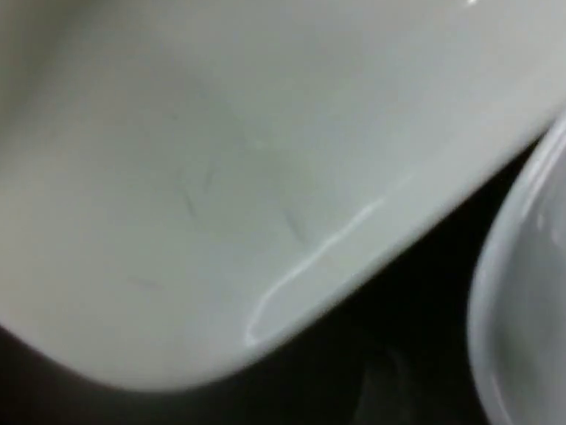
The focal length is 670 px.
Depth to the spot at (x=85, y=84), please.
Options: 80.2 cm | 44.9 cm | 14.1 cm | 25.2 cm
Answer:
14.1 cm
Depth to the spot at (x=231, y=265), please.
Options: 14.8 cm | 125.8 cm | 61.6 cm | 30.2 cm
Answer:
14.8 cm
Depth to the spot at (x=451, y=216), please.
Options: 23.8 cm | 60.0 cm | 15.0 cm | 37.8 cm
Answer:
15.0 cm
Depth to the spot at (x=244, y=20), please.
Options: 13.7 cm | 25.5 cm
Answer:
13.7 cm
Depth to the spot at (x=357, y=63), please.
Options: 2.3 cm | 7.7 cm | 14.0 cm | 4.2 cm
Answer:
14.0 cm
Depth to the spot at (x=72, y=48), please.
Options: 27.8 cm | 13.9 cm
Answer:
13.9 cm
